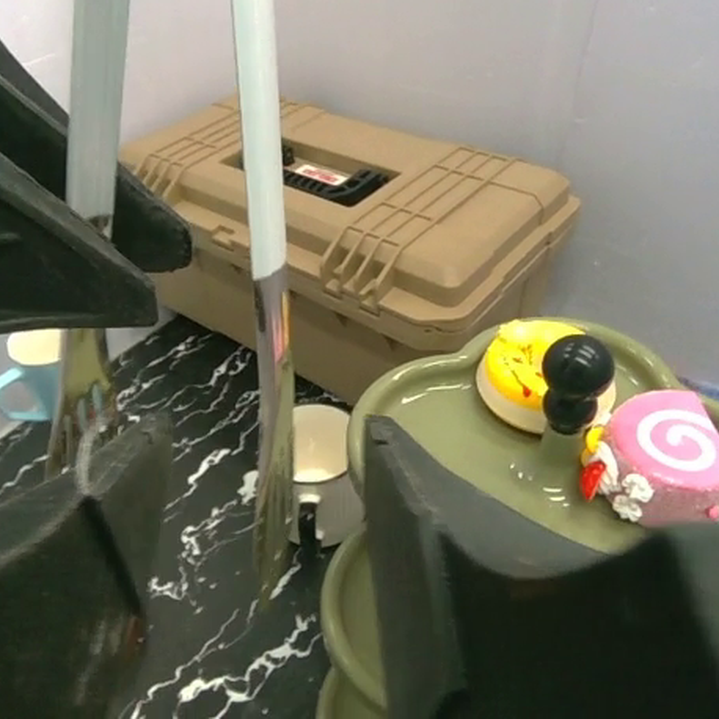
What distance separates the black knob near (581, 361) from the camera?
About 281 mm.
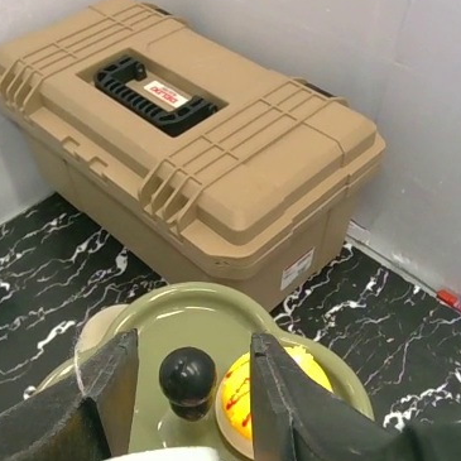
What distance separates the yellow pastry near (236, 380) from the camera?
About 308 mm.
